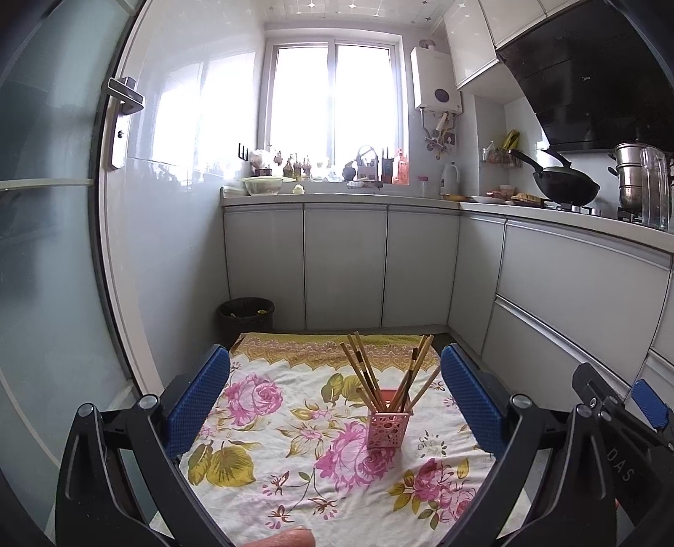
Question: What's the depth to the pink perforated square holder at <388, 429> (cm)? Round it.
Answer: Depth: 40 centimeters.

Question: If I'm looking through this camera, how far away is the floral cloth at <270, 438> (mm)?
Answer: 426 millimeters, roughly.

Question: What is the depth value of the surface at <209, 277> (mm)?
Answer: Its depth is about 1024 millimeters.

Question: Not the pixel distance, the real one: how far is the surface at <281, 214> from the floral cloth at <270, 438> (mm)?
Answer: Around 979 millimeters.

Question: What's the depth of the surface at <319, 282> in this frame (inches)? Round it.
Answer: 51 inches.

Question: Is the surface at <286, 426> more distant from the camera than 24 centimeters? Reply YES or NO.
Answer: YES

